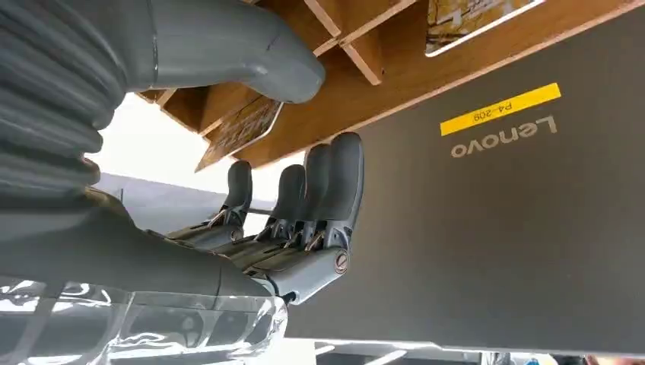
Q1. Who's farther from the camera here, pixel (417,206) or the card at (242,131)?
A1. Pixel (417,206).

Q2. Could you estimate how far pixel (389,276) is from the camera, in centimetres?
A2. 22.0 centimetres.

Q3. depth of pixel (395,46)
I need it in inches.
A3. 5.8 inches.

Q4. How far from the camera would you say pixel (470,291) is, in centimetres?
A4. 18.3 centimetres.

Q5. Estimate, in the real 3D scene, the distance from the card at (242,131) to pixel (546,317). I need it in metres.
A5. 0.169 metres.

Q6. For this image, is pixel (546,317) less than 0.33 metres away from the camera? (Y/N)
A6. Y.

